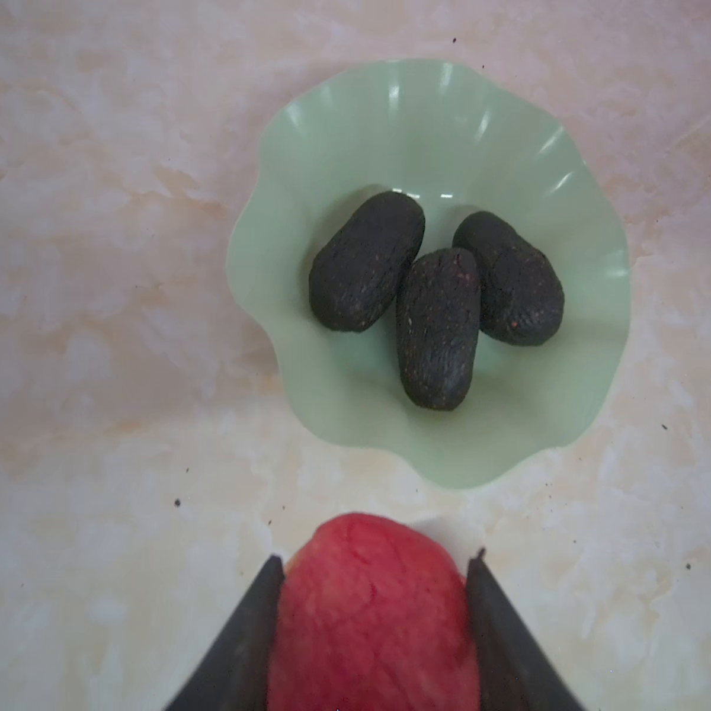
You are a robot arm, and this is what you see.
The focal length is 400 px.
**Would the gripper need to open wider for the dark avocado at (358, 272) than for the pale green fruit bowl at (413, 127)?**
no

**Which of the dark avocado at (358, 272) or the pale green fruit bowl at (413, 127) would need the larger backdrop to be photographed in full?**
the pale green fruit bowl

